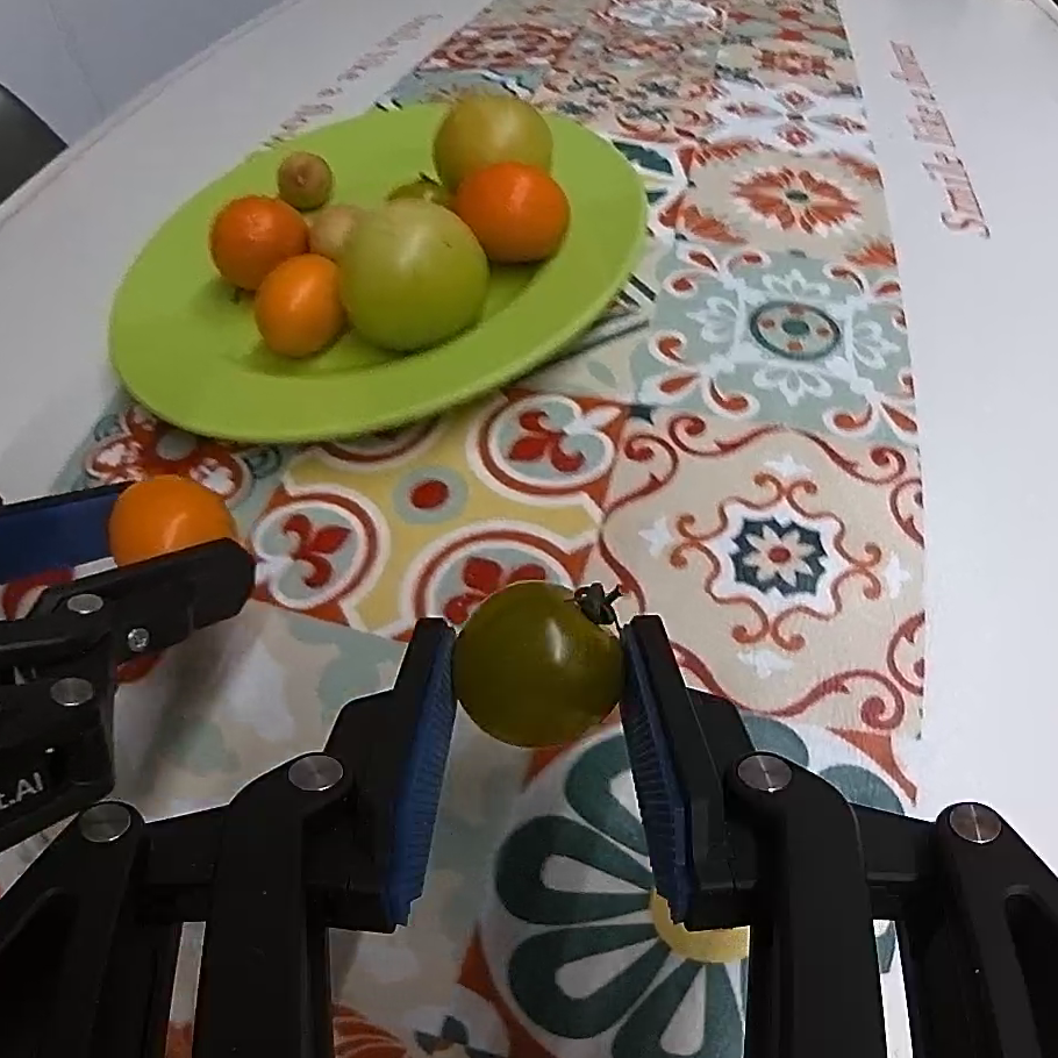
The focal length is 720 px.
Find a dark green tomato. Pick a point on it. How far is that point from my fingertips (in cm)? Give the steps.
Where the fingertips would meet: at (543, 643), depth ≈ 12.9 cm
Dark green tomato: at (536, 670), depth ≈ 10.3 cm
Forward = object depth − fingertip depth = 10.3 − 12.9 = -2.6 cm
Right of the fingertips ≈ -0.1 cm
Down from the fingertips ≈ -0.3 cm
Straight-line distance = √(forward² + right² + down²) = √((-2.6)² + (-0.1)² + (-0.3)²) = 2.6 cm
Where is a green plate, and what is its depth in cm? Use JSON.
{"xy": [193, 360], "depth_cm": 23.6}
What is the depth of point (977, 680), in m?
0.15
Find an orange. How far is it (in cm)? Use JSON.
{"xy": [516, 208], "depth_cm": 23.1}
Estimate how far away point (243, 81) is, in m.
0.47
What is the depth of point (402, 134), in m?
0.32
